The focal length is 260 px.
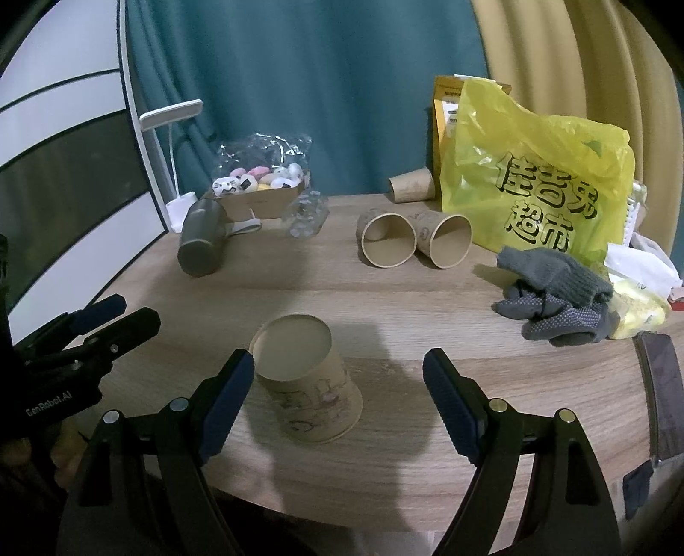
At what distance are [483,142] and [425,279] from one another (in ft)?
0.721

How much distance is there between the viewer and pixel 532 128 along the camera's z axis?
21.2 centimetres

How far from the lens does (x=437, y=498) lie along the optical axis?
123 mm

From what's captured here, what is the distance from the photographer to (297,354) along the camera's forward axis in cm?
14.7

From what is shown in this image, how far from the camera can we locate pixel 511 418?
0.062 metres

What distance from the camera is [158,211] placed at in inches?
22.47

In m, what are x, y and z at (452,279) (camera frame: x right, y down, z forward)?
(0.139, -0.002, 0.302)

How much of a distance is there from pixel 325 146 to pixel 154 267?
461 millimetres

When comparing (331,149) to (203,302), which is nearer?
(203,302)

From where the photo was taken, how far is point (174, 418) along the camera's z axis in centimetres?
6.3

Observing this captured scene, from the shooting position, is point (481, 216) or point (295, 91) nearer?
point (481, 216)

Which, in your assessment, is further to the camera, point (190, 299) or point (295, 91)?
point (295, 91)

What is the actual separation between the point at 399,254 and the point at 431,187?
0.216 metres

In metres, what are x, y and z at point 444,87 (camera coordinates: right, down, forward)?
(0.181, -0.330, 0.335)

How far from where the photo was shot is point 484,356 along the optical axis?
0.209 meters

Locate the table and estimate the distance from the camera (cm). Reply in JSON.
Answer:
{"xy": [428, 308], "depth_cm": 27.1}

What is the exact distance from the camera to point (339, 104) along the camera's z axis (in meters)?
0.482

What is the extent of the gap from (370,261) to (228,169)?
1.384ft
